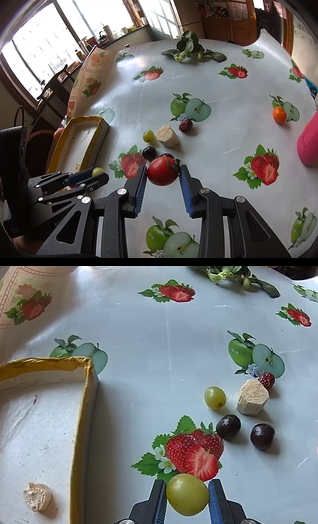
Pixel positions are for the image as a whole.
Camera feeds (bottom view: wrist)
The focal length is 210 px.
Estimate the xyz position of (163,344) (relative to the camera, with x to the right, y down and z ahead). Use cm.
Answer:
(0.4, -6.9, 27.6)

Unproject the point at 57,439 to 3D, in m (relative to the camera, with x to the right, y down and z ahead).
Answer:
(-0.116, 0.044, 0.210)

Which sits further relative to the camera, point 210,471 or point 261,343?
point 261,343

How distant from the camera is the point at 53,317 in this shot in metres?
0.30

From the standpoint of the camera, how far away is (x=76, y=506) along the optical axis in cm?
14.4

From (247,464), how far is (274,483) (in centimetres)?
3.7

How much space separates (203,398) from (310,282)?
542 mm

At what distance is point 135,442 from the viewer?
209 millimetres

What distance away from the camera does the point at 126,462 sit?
7.78 inches

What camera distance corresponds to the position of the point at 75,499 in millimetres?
146

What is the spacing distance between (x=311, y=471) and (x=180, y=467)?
155 mm

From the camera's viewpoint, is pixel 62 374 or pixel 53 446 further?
pixel 62 374

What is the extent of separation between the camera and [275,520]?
0.15 m

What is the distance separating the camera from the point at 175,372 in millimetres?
257

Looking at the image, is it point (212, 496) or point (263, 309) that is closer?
point (212, 496)

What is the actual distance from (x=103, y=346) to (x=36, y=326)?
14.5 cm

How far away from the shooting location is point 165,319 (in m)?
0.29
